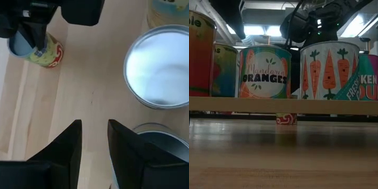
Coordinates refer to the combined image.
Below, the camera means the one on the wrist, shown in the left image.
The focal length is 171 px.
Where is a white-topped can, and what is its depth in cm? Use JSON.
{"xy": [169, 66], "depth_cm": 13.8}
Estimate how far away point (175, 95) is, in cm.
13.5
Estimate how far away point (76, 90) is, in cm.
32.1
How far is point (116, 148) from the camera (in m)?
0.086
